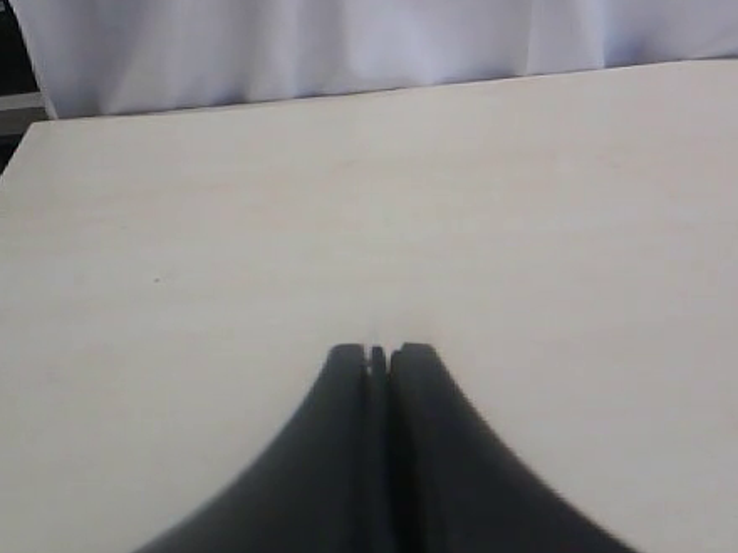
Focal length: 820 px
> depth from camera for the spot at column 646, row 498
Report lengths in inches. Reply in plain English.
The spot at column 646, row 498 appears at a camera distance of 12.8 in.
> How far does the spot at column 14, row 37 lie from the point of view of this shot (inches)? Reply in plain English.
The spot at column 14, row 37 has a depth from the camera of 30.2 in.
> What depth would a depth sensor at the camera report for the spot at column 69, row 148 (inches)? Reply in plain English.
Along the camera's viewing axis, the spot at column 69, row 148 is 25.1 in out.
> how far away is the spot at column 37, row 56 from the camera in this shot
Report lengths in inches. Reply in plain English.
The estimated depth of the spot at column 37, row 56 from the camera is 25.9 in.
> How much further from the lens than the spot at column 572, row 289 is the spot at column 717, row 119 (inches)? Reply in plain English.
With the spot at column 572, row 289 set to zero depth, the spot at column 717, row 119 sits at 5.6 in.
